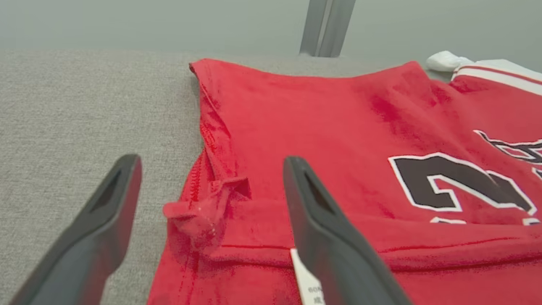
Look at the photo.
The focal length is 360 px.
1. What's the depth of the surface at (388, 304) in this frame?
approximately 6.6 cm
2. What's the depth of the surface at (348, 55) in this frame?
approximately 71.7 cm
3. What's the depth of the surface at (238, 19) in this frame?
approximately 65.0 cm
